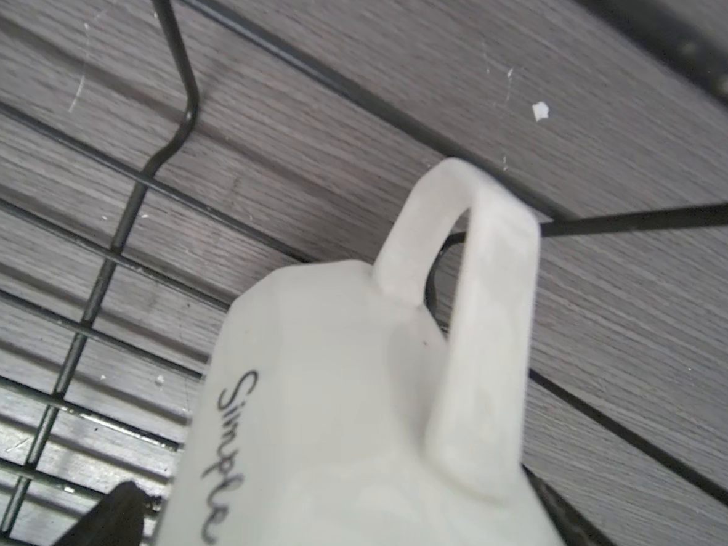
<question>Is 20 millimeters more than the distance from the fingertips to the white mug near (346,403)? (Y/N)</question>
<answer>N</answer>
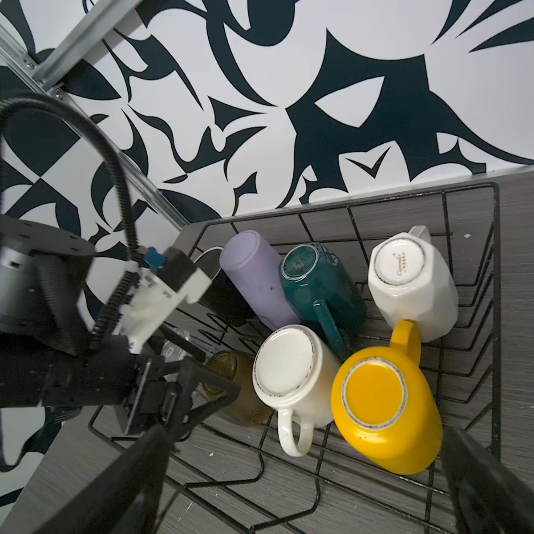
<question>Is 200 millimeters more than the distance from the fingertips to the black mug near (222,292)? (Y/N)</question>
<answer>N</answer>
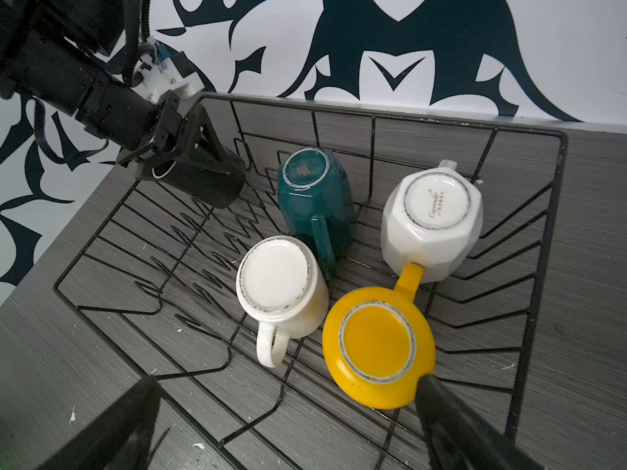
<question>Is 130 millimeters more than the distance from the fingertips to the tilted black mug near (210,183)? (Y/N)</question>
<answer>N</answer>
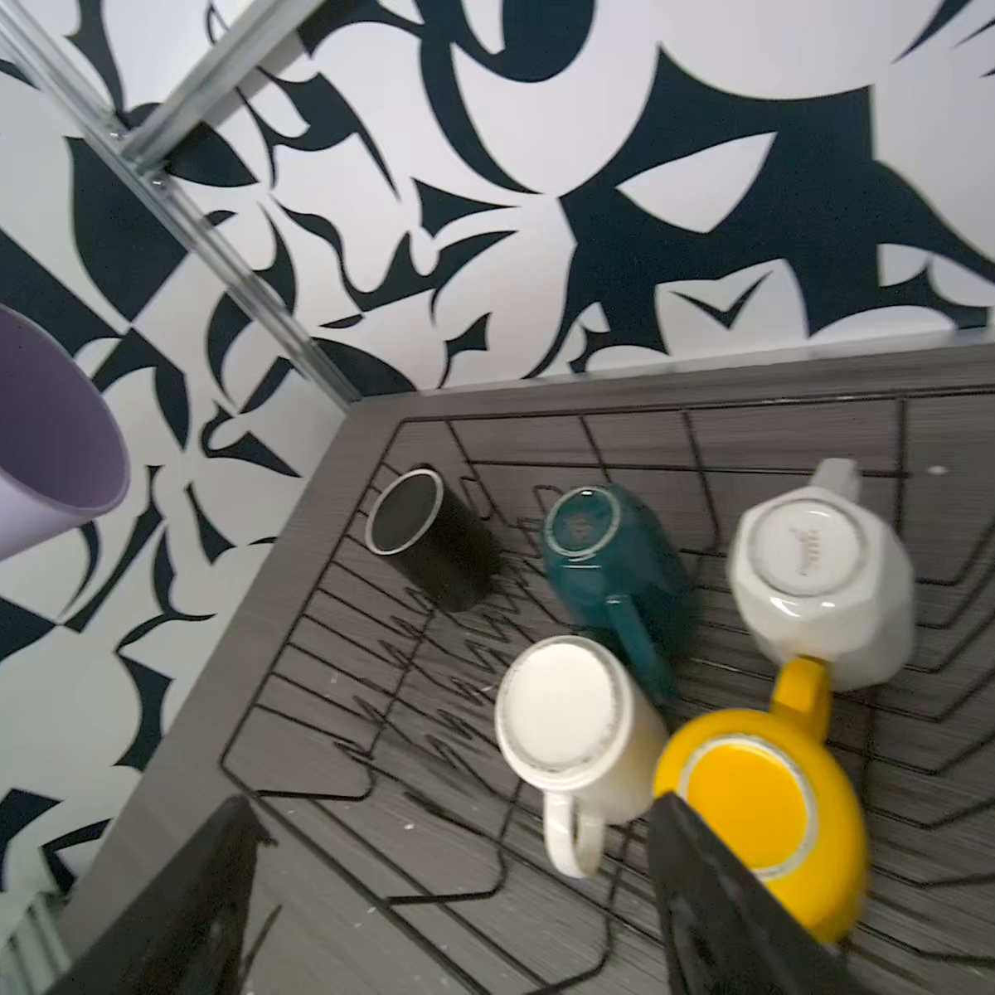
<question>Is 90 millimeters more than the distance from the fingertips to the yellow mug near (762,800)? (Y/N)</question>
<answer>N</answer>
